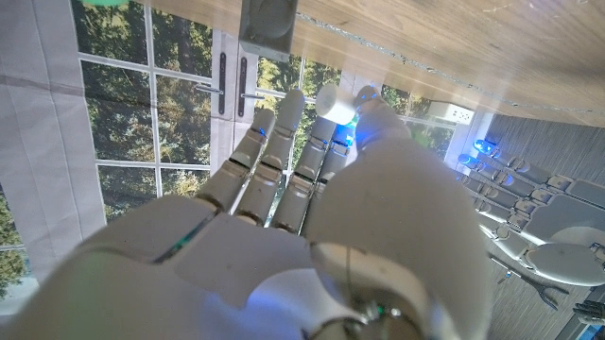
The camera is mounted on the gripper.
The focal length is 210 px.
Compute the depth of pixel (482, 182) in camera coordinates. (in cm)
=> 30.0
Is pixel (410, 48) less than 40 cm away from where the picture was taken? Reply YES or NO.
=> YES
Which lies at a shorter distance from the camera: pixel (416, 15) or pixel (404, 84)?
=> pixel (416, 15)
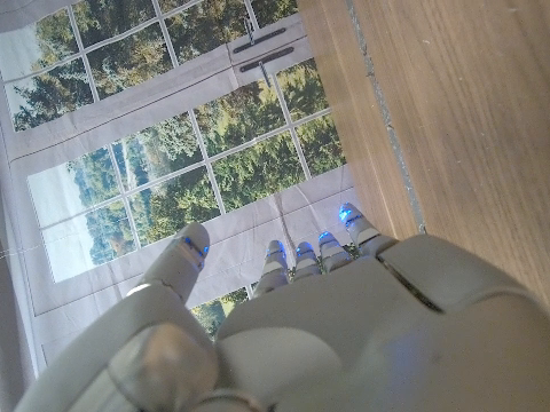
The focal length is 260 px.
Compute the depth of pixel (355, 115) in camera coordinates. (in cm)
=> 38.1
Is pixel (209, 101) less than 30 cm away from where the picture was taken? Reply YES or NO.
=> NO
Which lies at a shorter distance from the camera: pixel (261, 238) or pixel (410, 227)?
=> pixel (410, 227)
